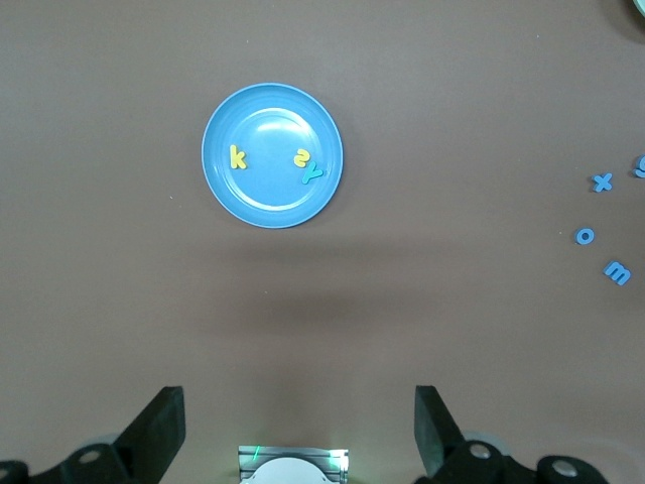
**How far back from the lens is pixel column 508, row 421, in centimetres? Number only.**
66.1

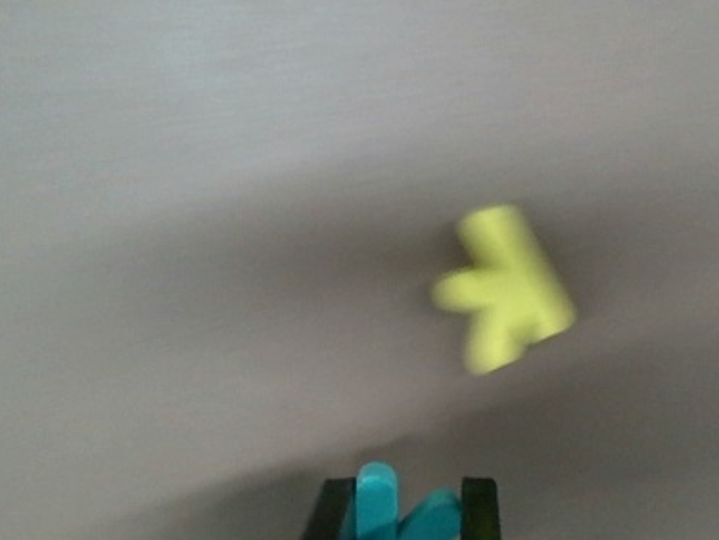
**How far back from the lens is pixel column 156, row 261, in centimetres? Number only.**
17.3

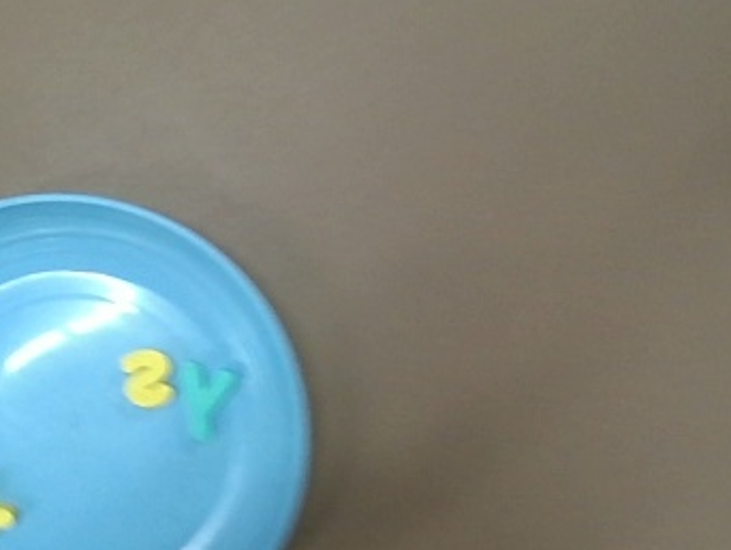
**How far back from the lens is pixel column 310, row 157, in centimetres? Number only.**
36.7

